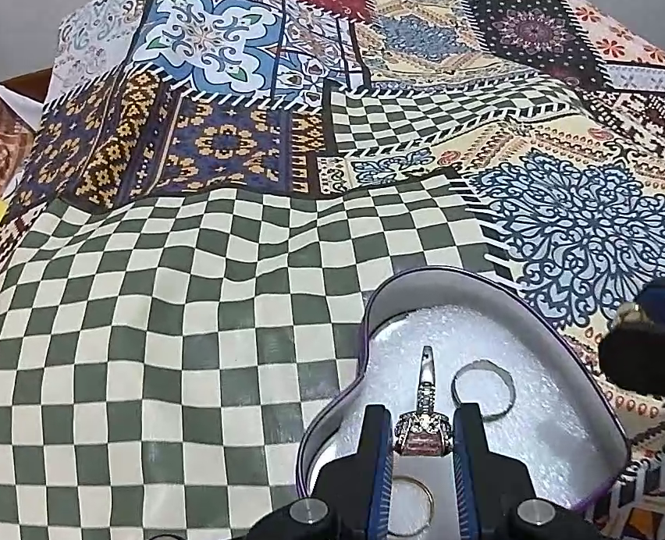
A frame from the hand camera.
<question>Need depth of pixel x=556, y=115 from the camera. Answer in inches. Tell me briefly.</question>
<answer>From the viewpoint of this photo, pixel x=556, y=115 is 11.6in away.</answer>
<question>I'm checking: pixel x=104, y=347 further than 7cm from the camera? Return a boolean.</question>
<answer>true</answer>
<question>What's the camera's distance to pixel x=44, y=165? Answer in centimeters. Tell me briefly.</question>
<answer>In camera coordinates, pixel x=44, y=165 has a depth of 30.9cm.</answer>
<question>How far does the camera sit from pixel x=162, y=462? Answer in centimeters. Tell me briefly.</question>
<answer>From where the picture was taken, pixel x=162, y=462 is about 14.4cm away.</answer>
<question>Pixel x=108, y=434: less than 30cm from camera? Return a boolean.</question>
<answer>true</answer>
